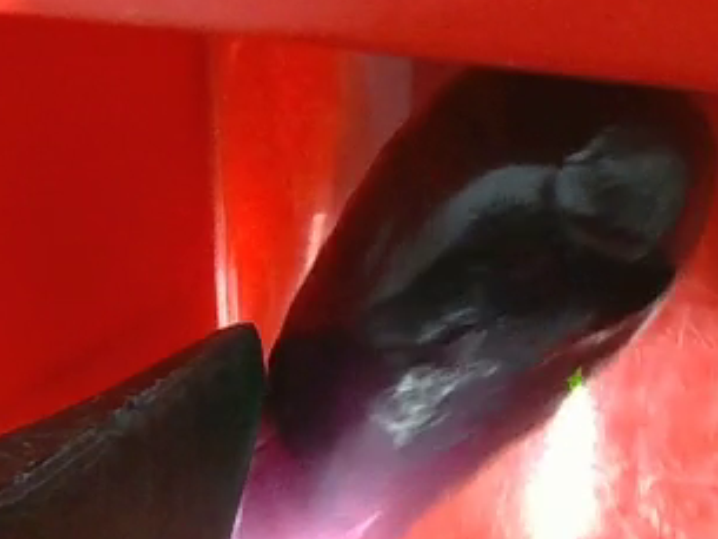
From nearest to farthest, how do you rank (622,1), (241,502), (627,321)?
(622,1)
(627,321)
(241,502)

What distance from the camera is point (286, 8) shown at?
92 mm

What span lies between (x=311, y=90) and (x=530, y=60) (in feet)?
0.27

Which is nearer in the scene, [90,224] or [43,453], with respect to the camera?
[43,453]

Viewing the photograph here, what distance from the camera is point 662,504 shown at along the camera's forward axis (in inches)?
6.70

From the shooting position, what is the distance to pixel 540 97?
122 mm

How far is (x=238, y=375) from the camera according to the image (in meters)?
0.14

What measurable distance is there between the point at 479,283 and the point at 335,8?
0.158 ft

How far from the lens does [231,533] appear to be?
0.464ft

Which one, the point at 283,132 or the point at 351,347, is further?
the point at 283,132

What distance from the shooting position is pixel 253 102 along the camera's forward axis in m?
0.17

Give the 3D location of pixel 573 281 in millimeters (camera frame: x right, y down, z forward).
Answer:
(29, 2, 124)

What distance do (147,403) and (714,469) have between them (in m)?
0.10

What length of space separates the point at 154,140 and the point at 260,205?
24 millimetres

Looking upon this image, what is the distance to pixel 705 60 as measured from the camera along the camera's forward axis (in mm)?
80

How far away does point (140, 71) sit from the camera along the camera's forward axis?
156 mm

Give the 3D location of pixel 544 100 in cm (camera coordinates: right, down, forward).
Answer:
(2.5, -2.3, 12.2)

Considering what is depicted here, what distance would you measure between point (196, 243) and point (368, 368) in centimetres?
5.8

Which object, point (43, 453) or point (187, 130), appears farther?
point (187, 130)

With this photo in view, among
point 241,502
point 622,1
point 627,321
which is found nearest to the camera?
point 622,1

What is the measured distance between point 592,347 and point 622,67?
0.185ft

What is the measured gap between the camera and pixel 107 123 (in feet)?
0.50

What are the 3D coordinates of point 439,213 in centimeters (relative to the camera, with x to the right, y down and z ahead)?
(1.1, -0.8, 12.5)
